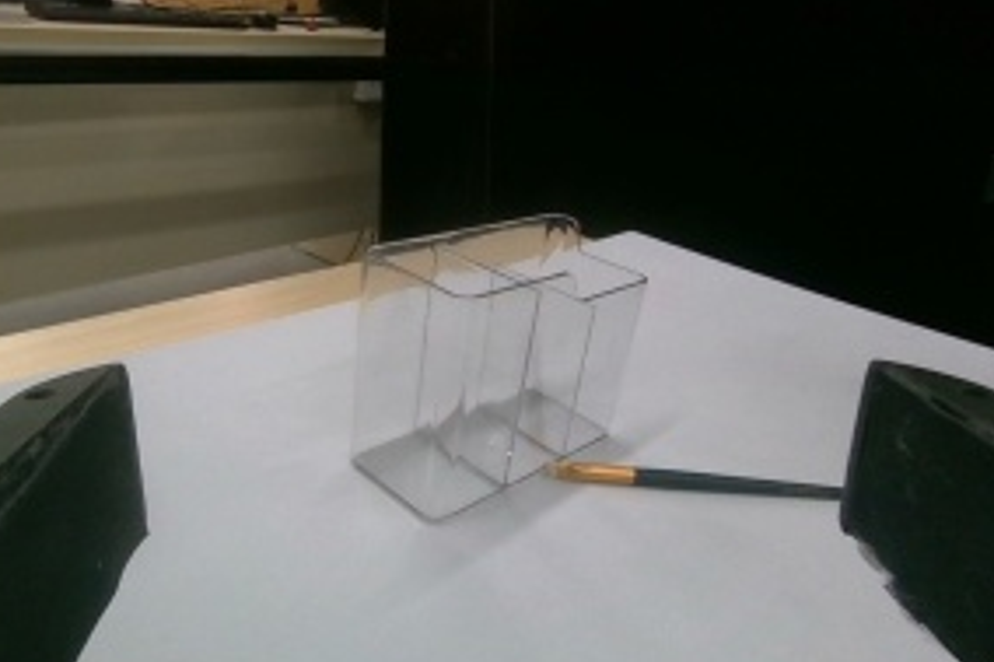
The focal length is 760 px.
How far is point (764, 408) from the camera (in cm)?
42.5
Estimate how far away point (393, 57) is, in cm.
138.5
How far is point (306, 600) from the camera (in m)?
0.26
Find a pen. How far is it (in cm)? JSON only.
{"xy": [582, 474], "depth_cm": 34.3}
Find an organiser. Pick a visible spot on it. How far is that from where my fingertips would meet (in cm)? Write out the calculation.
Where the fingertips would meet: pixel (485, 386), depth ≈ 11.2 cm
Organiser: pixel (495, 309), depth ≈ 27.6 cm
Forward = object depth − fingertip depth = 27.6 − 11.2 = 16.4 cm
Right of the fingertips ≈ 1.9 cm
Down from the fingertips ≈ -1.8 cm
Distance = √(forward² + right² + down²) = √(16.4² + 1.9² + (-1.8)²) = 16.6 cm
